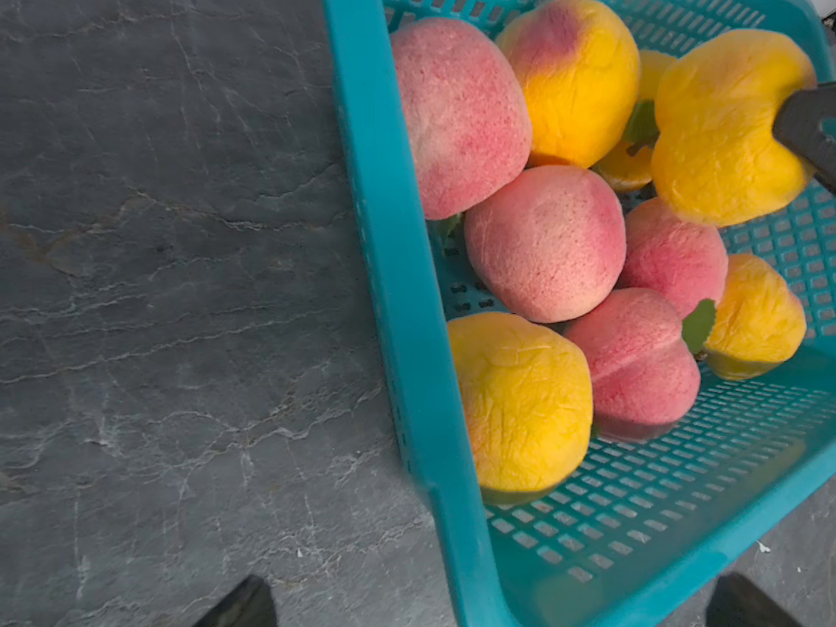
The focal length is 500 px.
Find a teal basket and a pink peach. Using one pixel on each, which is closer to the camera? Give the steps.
Teal basket: pixel (571, 571), depth ~ 16.1 cm
Pink peach: pixel (547, 244), depth ~ 21.3 cm
Comparison: 16.1 < 21.3
Closer: teal basket
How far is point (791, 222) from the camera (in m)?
0.36
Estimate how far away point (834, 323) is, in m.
0.34
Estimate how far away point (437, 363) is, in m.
0.13
